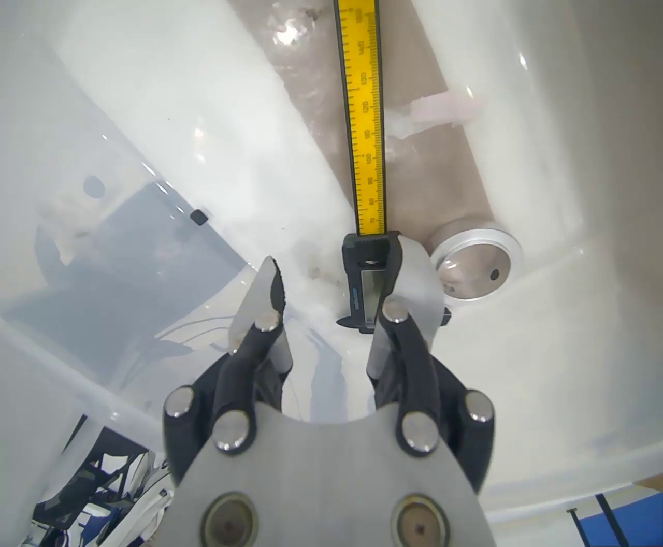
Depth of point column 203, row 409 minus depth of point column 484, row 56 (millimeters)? -24 mm
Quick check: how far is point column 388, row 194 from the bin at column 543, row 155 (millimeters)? 71 mm
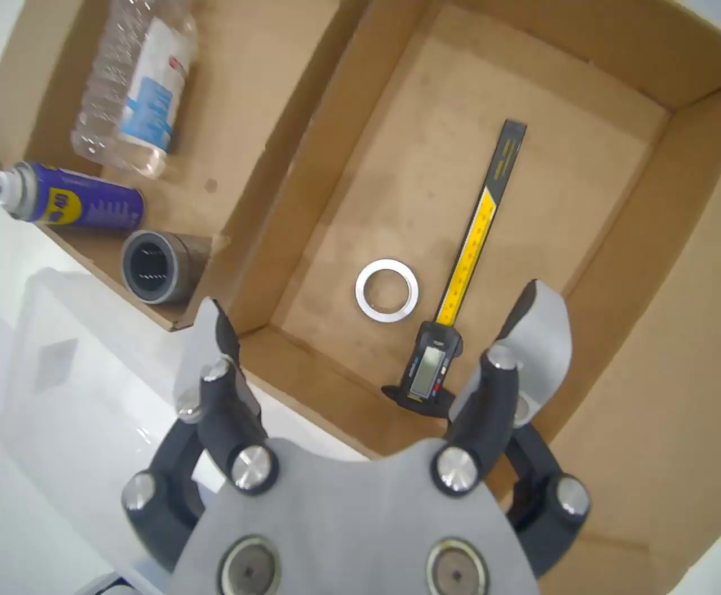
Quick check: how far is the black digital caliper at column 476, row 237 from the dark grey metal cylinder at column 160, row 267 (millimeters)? 236 mm
